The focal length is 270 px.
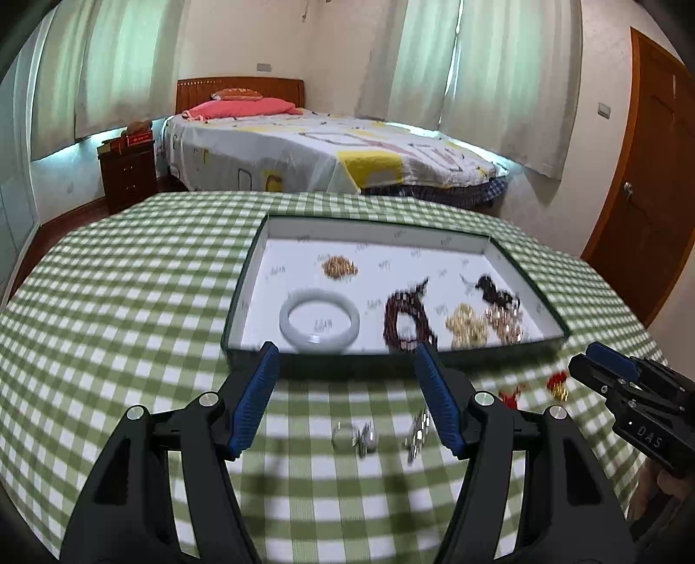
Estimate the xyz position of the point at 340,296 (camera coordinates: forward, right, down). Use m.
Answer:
(0.251, -0.007, 0.016)

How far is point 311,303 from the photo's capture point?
0.825 ft

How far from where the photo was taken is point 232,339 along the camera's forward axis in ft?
0.588

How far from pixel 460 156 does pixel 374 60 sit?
50.18 inches

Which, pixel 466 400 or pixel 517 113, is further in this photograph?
pixel 517 113

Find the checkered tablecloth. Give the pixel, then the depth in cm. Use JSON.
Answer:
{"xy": [130, 330], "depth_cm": 18.5}

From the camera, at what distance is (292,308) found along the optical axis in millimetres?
240

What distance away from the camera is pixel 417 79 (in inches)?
58.34

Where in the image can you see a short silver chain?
(417,434)

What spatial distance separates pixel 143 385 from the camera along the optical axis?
15.0cm

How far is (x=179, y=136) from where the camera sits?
123.6 centimetres

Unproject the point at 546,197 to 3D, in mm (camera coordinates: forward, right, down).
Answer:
(1304, 1272, -531)

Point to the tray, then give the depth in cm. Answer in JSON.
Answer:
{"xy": [243, 295], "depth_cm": 21.7}

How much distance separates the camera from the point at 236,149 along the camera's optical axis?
2.569 feet

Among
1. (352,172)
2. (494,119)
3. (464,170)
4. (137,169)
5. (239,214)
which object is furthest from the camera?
(137,169)

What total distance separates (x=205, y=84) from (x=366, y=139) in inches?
76.13

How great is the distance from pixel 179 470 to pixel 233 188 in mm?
937

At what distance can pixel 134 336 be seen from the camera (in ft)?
0.596

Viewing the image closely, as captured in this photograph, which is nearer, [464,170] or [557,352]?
[557,352]

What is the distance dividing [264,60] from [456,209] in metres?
2.623
